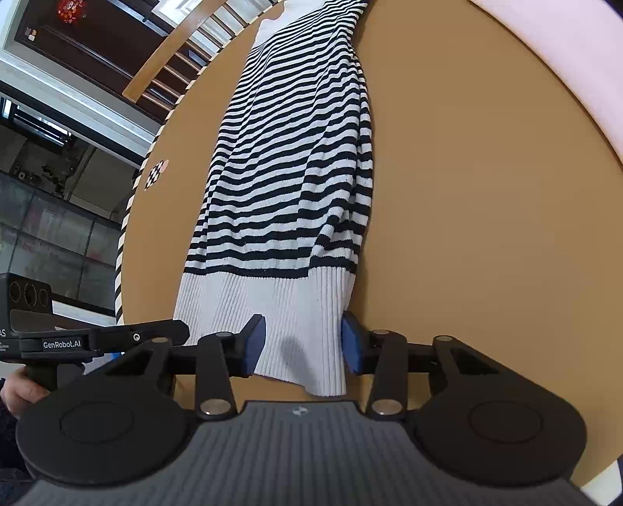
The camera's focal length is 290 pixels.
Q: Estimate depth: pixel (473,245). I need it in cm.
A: It's roughly 14.8 centimetres from the lens.
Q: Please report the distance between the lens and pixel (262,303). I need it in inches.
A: I'd say 8.0 inches.
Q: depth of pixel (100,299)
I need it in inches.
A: It's roughly 64.5 inches from the lens.
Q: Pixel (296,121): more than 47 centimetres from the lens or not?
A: Nope
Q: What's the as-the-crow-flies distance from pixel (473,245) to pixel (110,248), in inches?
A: That's roughly 86.8 inches.
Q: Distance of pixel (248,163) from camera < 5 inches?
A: Nope
